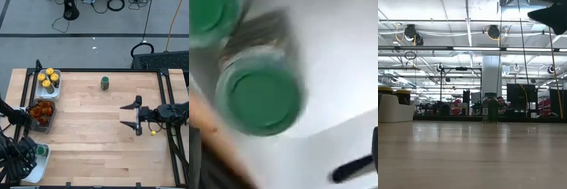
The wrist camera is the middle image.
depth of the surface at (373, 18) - 25.5 centimetres.
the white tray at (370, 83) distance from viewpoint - 27.7 centimetres.
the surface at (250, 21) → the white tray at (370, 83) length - 11.1 centimetres.
